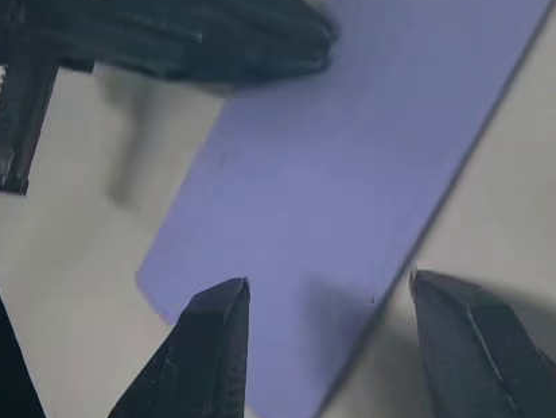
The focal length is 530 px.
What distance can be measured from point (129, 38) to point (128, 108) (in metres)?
0.090

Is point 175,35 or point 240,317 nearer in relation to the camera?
point 240,317

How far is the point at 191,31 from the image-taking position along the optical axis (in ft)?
0.383

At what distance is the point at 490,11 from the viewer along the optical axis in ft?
0.353

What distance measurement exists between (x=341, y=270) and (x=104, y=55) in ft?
0.254

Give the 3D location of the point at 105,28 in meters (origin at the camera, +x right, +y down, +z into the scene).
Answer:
(-0.039, -0.041, 0.123)

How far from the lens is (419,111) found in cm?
11.3

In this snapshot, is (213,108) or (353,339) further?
(213,108)

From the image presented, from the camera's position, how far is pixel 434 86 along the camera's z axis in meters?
0.112

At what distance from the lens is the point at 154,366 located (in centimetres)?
7.0

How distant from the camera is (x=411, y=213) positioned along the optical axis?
10.8 cm

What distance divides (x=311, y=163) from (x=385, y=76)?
0.026 m

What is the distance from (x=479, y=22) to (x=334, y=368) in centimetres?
7.8

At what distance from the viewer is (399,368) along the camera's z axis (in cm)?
10.2

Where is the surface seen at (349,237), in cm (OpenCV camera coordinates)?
(1.6, 0.6, 11.6)

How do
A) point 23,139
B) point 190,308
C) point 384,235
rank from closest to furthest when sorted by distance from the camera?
point 190,308
point 384,235
point 23,139

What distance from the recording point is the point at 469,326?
7.3 centimetres

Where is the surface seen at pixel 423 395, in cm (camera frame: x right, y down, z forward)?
(2.8, 3.5, 9.8)

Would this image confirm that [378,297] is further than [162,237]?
No

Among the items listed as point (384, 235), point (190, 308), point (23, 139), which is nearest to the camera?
point (190, 308)

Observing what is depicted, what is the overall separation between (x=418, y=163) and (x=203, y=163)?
0.077 m

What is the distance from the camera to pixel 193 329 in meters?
0.075
